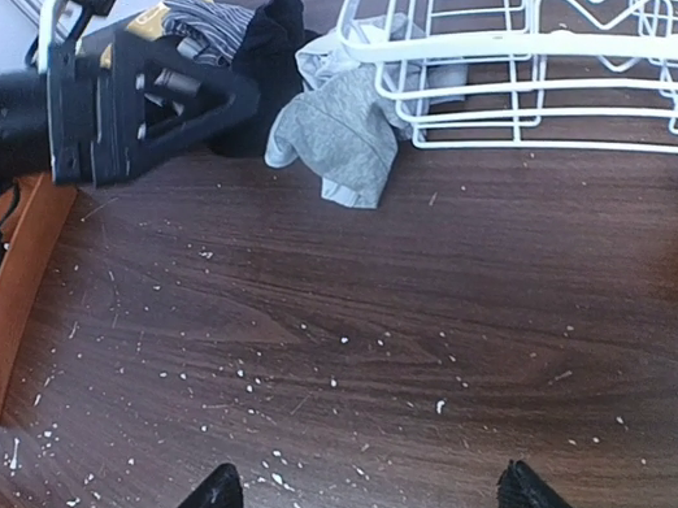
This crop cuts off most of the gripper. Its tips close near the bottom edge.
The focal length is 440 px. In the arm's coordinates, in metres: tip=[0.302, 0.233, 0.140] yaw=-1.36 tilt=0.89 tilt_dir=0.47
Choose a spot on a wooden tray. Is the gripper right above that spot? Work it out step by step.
Wooden tray: pixel (33, 229)
Spot straight below the gripper: (447, 463)
Error right in the image ≈ -0.375 m
Error up in the image ≈ 0.186 m
Image right, in the arm's axes = (cos(yaw), sin(yaw)) = (cos(-1.36), sin(-1.36)) = (0.209, -0.978)
Image up, in the arm's axes = (-sin(yaw), cos(yaw)) = (0.978, 0.209)
Move = error right × image right + error up × image up = -0.375 × (0.209, -0.978) + 0.186 × (0.978, 0.209) = (0.104, 0.406) m
New position = tip + move = (0.302, 0.233) + (0.104, 0.406) = (0.406, 0.639) m
Distance to move = √(0.104² + 0.406²) = 0.419 m
Lined up (within 0.02 m)? 0.419 ≥ 0.02, so no
